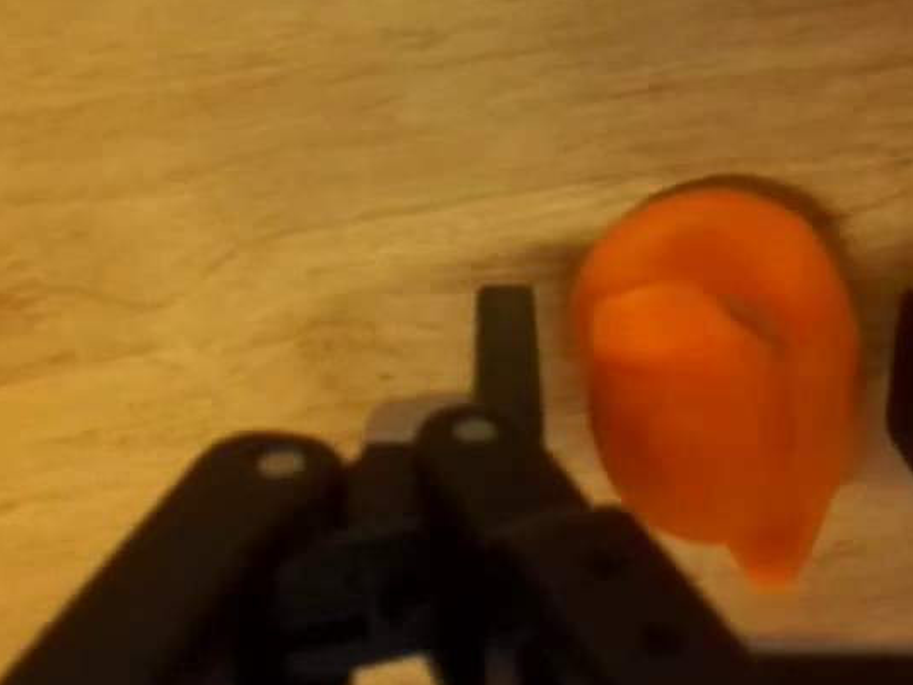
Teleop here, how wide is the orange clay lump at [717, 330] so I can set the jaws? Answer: About 3.5 cm
